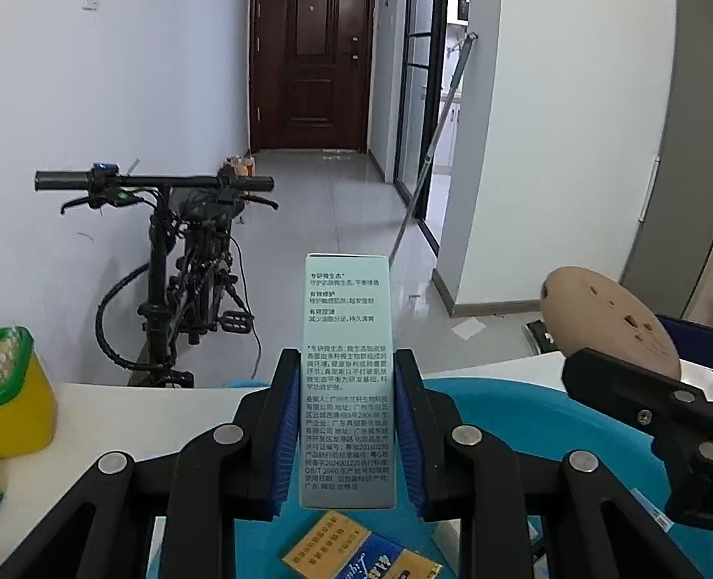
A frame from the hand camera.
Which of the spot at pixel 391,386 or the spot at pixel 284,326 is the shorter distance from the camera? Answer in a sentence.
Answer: Pretty sure it's the spot at pixel 391,386.
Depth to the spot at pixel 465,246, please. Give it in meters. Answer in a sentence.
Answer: The camera is 1.545 m from the spot at pixel 465,246.
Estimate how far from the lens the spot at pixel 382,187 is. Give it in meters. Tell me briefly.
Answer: 3.100 m, roughly.
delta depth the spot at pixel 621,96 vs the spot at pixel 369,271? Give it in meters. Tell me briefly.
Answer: Around 1.058 m, I think.
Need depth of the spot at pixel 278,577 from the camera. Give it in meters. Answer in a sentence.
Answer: It's about 0.198 m away.
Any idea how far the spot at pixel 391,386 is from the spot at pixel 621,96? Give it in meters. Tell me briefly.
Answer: Around 1.721 m, point to point.
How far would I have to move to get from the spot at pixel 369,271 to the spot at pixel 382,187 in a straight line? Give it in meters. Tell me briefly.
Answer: roughly 3.092 m
